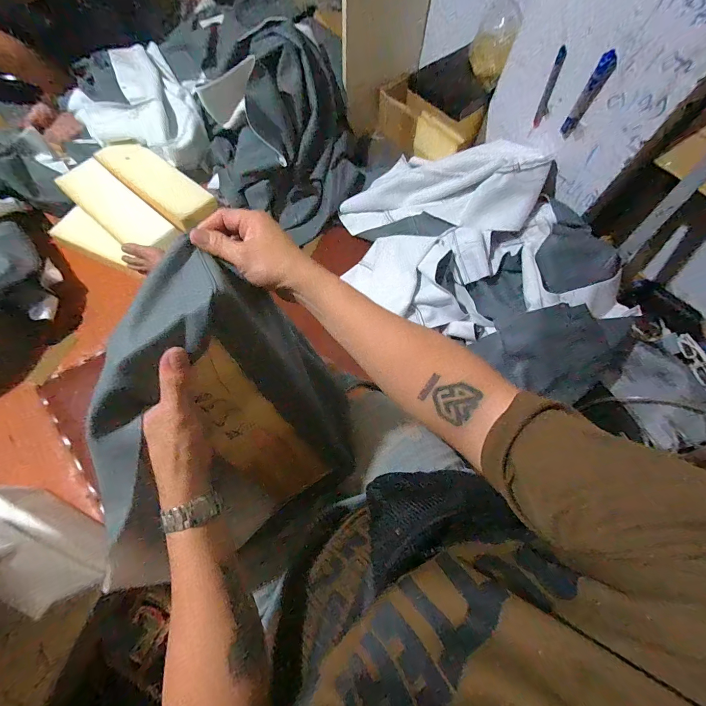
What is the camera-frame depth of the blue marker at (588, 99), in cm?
62.4
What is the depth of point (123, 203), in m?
0.88
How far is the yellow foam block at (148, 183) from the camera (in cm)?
95.1
